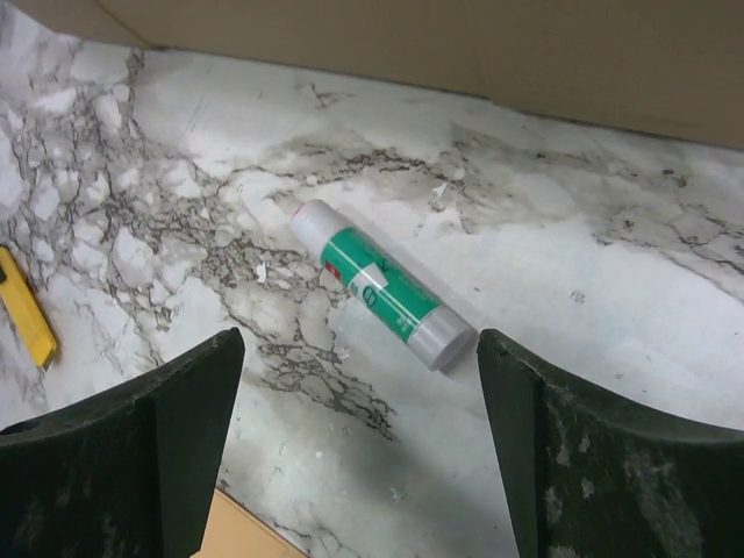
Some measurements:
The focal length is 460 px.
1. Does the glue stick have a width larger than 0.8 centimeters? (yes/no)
Yes
